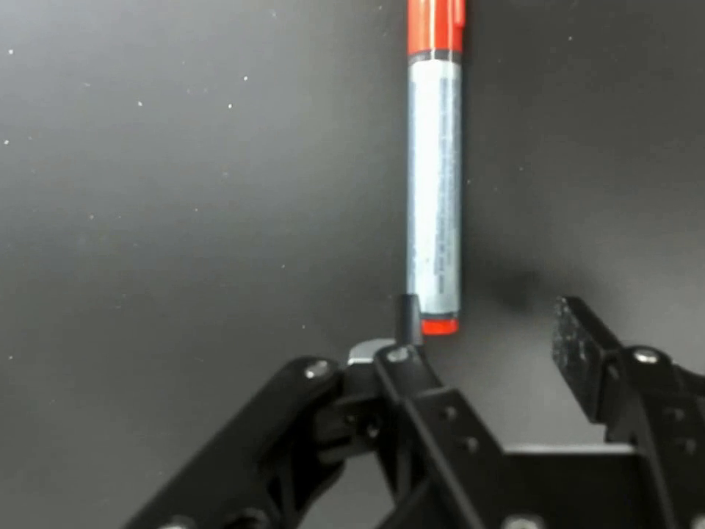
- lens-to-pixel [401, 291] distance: 19.7 centimeters.
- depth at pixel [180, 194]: 20.1 centimeters.
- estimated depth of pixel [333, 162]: 19.5 centimeters.
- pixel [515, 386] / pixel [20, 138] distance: 20.1 centimeters.
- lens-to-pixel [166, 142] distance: 19.9 centimeters.
